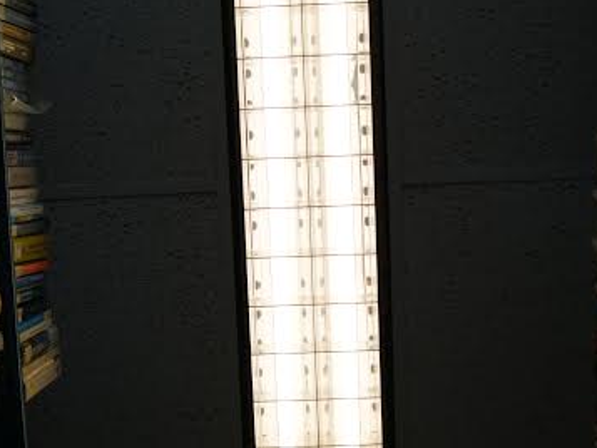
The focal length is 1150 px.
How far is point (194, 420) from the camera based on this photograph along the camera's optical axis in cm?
300

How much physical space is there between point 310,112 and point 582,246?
771mm

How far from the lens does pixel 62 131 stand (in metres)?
2.94

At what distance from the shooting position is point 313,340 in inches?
119

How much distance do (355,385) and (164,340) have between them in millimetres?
519

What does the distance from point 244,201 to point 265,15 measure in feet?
1.55

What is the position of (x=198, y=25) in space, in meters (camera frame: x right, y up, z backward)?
(-0.25, 0.49, -2.92)

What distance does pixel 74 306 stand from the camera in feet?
9.79

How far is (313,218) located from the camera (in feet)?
9.84

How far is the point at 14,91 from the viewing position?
8.39 ft

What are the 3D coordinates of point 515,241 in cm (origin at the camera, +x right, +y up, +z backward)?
(55, -5, -293)

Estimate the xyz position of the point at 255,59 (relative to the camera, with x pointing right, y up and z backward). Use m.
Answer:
(-0.11, 0.42, -2.99)

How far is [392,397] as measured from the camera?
118 inches

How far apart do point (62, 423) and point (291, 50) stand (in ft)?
3.75

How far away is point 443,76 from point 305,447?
40.8 inches

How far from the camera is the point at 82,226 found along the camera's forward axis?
2.96 m

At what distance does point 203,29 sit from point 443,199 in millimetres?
736

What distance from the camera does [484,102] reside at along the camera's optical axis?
2.91 m
